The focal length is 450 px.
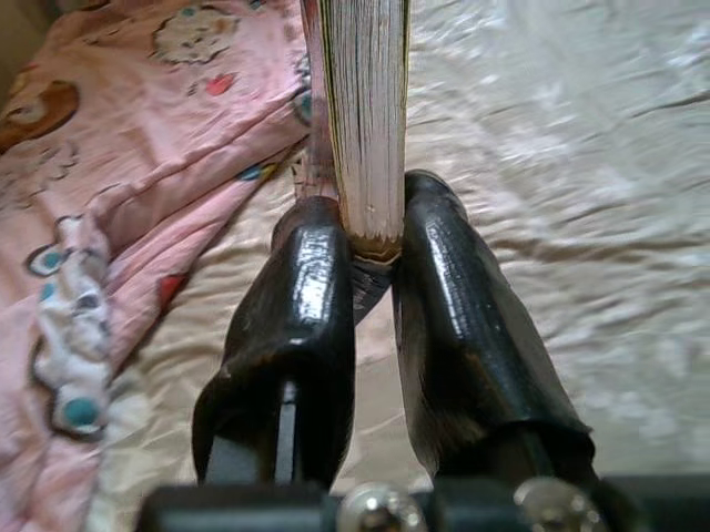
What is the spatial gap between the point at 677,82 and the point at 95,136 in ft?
2.832

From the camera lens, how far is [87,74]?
0.856 meters

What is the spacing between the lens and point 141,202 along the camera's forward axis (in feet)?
1.807

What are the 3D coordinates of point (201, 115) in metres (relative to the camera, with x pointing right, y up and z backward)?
(-0.237, 0.233, -0.700)

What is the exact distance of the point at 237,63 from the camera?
0.782 metres

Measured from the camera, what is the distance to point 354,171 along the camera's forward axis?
0.073m

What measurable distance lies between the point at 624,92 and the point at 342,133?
668mm

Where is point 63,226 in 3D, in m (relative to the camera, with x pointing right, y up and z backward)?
(-0.382, 0.048, -0.588)

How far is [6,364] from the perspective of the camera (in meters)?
0.422

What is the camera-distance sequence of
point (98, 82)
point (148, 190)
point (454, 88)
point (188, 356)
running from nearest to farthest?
point (188, 356)
point (148, 190)
point (454, 88)
point (98, 82)

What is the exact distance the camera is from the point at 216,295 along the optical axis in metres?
0.506

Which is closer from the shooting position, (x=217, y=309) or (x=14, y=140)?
(x=217, y=309)

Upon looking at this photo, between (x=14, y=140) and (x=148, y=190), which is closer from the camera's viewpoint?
(x=148, y=190)

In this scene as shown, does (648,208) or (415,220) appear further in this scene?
(648,208)

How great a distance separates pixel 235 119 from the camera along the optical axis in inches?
26.13

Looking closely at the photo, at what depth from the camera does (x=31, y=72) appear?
2.999 ft

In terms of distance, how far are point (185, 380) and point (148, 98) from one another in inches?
21.54

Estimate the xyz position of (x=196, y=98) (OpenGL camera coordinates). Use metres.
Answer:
(-0.258, 0.276, -0.739)

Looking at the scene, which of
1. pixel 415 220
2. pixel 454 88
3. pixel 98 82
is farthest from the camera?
pixel 98 82

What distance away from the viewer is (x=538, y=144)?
1.844 ft

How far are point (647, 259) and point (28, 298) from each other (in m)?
0.655

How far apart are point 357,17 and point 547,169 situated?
53.2 centimetres

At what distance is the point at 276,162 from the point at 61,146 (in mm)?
389
